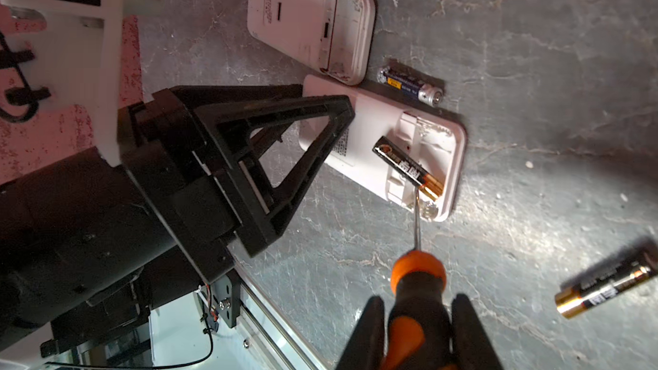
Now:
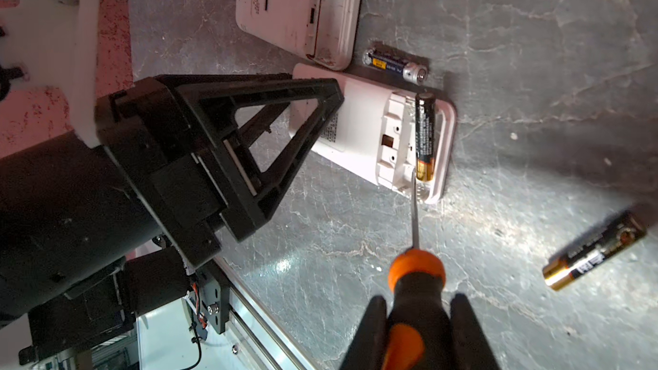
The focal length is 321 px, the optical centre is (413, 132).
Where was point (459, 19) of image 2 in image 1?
[477, 44]
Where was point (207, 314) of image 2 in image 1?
[218, 308]
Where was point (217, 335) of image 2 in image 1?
[228, 328]
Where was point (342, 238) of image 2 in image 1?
[353, 247]
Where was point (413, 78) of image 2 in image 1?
[429, 100]
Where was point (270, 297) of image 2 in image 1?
[281, 297]
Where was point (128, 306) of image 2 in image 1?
[142, 299]
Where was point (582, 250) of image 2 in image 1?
[595, 283]
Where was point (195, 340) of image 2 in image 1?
[207, 331]
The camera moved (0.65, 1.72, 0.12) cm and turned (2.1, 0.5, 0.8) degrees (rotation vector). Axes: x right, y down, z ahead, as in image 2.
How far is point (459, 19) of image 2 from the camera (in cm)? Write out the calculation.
Same point in image 1: (477, 44)
Lens distortion: small, but non-square pixels can throw off triangulation
Depth ≈ 15.9 cm
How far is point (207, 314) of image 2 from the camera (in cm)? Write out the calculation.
Same point in image 1: (218, 308)
Lens distortion: small, but non-square pixels can throw off triangulation
Depth ≈ 39.1 cm
